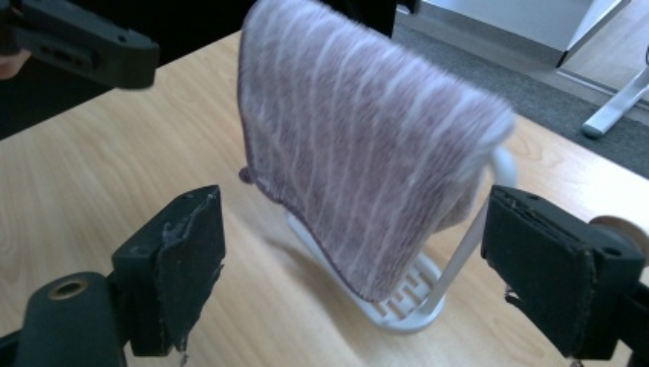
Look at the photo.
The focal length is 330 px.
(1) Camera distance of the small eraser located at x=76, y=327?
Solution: I can't answer that: there isn't a small eraser in the photo.
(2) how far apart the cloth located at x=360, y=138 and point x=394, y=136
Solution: Approximately 1.8 cm
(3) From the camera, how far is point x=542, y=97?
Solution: Approximately 129.0 cm
